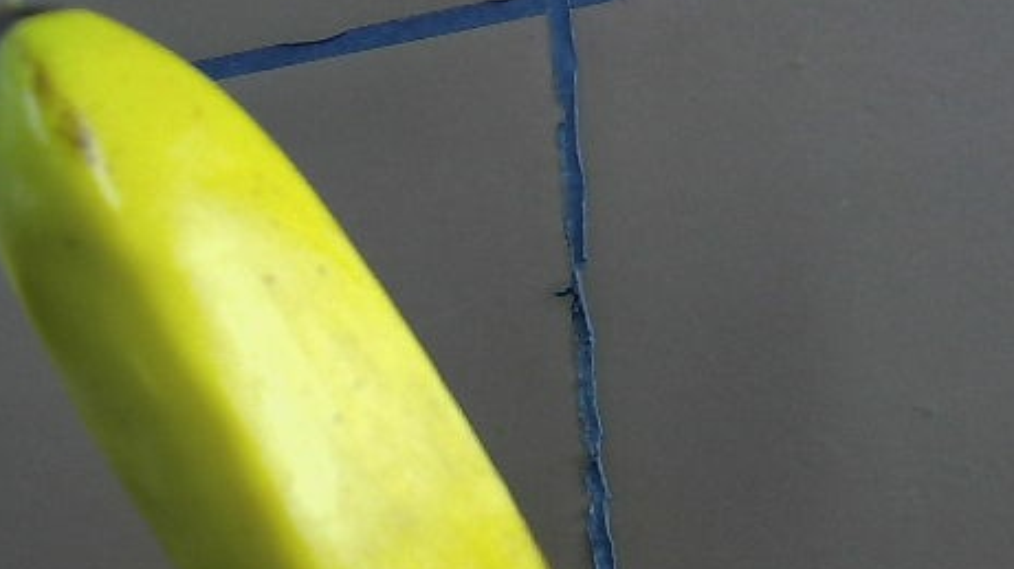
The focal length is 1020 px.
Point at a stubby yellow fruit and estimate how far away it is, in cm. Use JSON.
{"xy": [298, 453], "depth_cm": 9.9}
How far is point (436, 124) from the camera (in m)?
0.392
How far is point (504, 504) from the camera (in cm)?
11.9
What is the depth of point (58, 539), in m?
0.425
